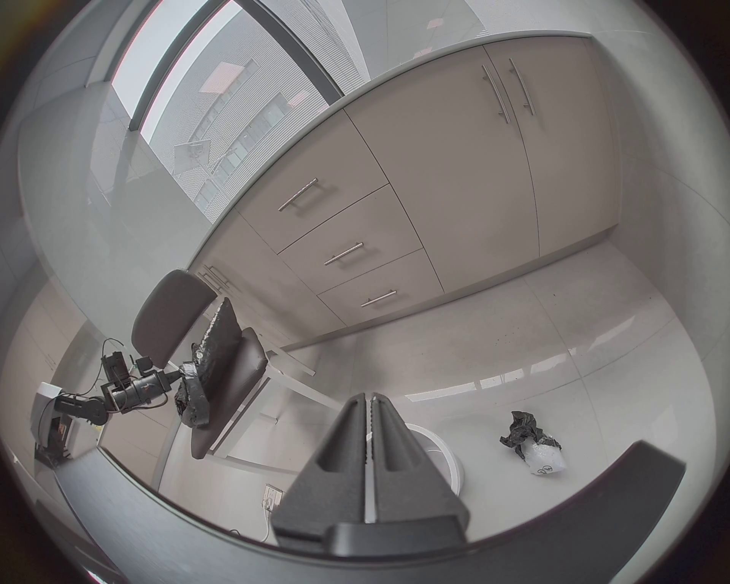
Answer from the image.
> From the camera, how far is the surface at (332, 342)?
41.8 in
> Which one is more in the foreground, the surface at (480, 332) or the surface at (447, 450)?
the surface at (447, 450)
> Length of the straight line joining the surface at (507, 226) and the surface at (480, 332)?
14.6 in
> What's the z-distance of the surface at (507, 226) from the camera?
19.4 in
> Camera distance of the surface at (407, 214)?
20.6 in
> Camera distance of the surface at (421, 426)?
20.8 in
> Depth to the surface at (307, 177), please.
18.5 in
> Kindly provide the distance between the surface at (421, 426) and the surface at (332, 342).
25.8 in
